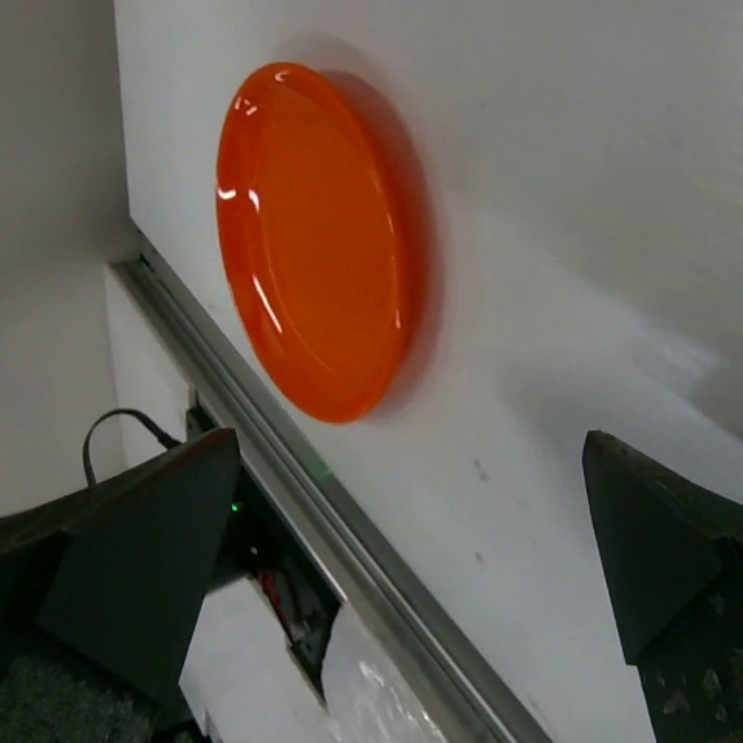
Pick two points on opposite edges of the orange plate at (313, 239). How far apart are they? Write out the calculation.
True size ≈ 14.5 cm
Edges: (285, 63), (342, 421)
Size in pixels = √((342 - 285)² + (421 - 63)²) = 363 px
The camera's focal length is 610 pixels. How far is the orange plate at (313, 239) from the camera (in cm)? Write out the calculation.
Depth = focal length × true size / size in pixels = 610 × 14.5 / 363 = 24.4 cm
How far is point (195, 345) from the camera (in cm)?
45.9
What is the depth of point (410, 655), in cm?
31.0
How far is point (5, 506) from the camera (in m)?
0.630
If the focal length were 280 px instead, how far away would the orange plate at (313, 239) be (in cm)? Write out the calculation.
Depth = focal length × true size / size in pixels = 280 × 14.5 / 363 = 11.2 cm
